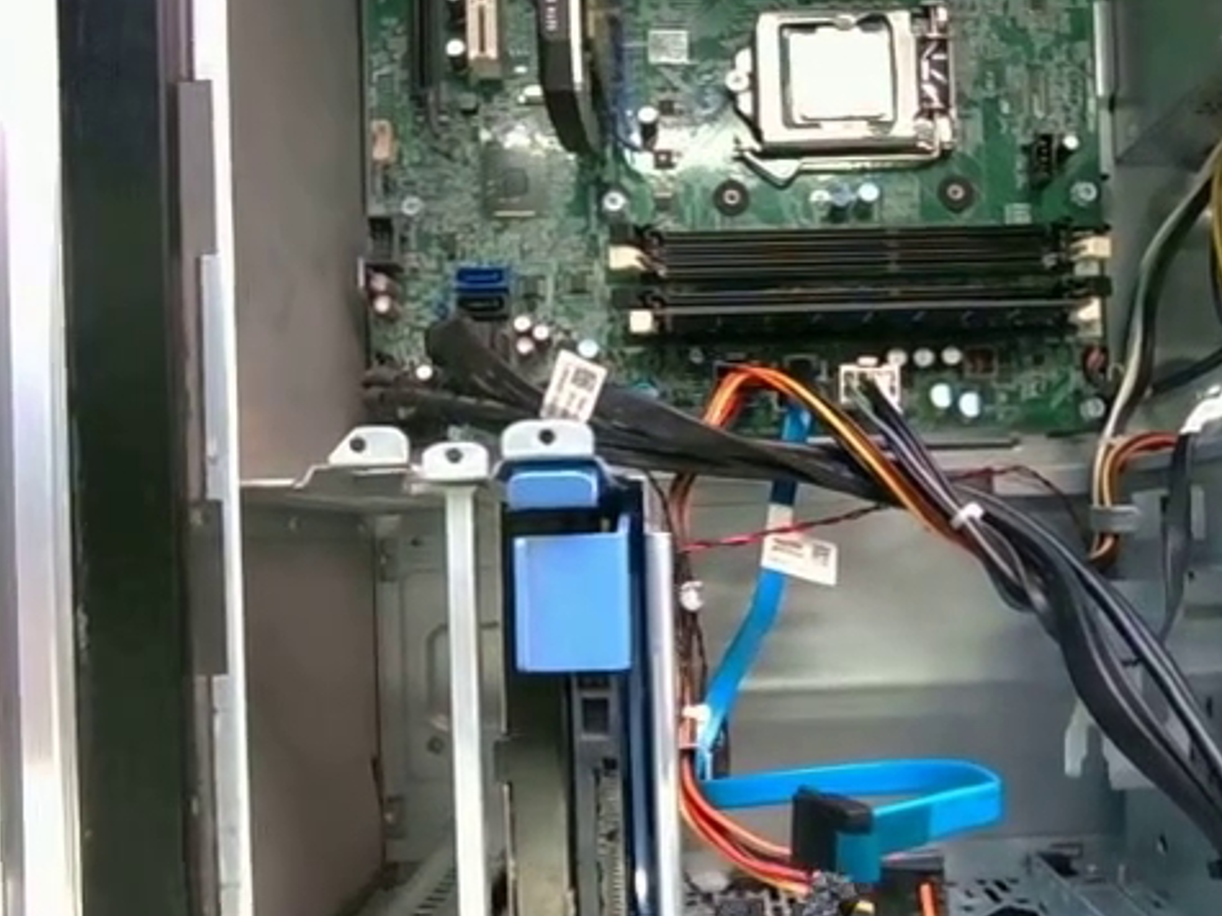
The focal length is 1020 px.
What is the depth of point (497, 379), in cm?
27.4
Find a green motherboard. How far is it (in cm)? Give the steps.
Location: (832, 173)
Opposite edges: (369, 176), (1099, 176)
Apparent size = 1099 - 369 = 730 px
Physical size ≈ 24.2 cm
Distance = focal length · physical size / apparent size = 1020 · 24.2 / 730 = 33.8 cm
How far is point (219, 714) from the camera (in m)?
0.183
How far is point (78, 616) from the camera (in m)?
0.176
